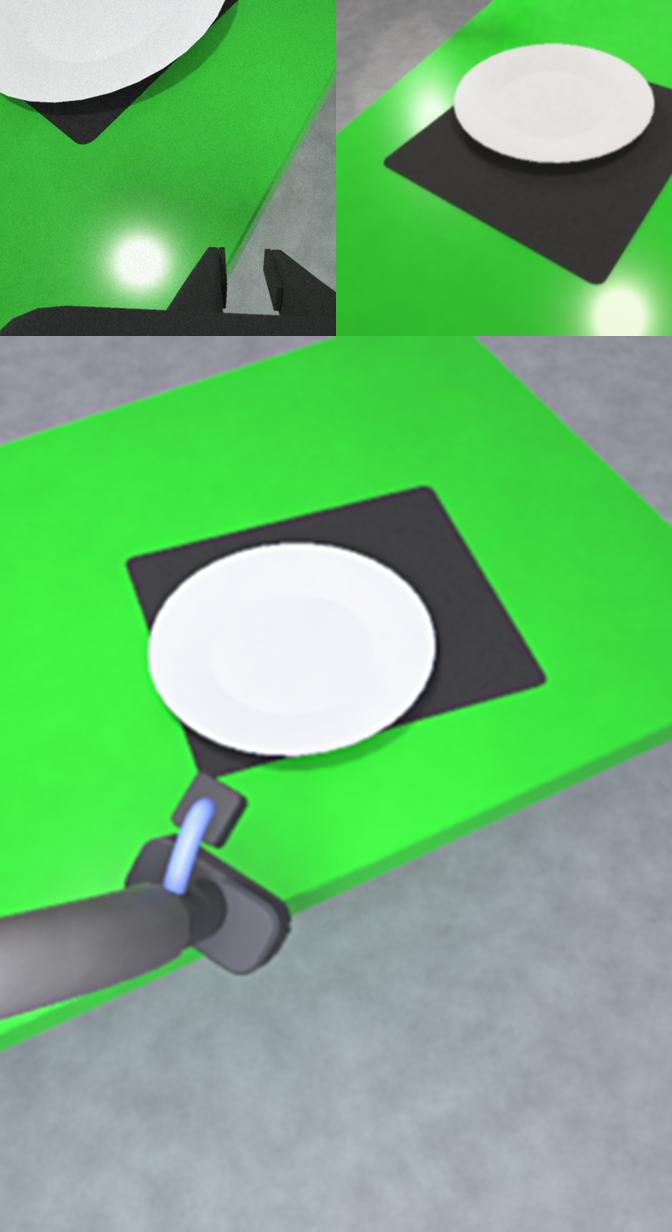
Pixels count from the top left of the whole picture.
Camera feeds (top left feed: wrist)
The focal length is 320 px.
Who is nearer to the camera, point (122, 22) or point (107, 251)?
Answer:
point (107, 251)
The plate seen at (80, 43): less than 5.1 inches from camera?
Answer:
no
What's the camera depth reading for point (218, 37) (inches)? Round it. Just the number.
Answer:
11
